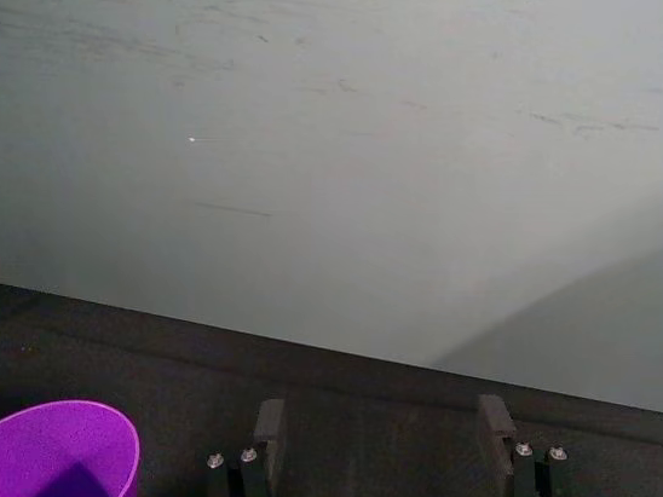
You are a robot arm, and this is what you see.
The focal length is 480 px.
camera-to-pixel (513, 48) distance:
52.5 cm
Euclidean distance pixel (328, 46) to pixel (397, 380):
39.6 cm
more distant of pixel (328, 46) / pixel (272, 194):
Pixel (272, 194)
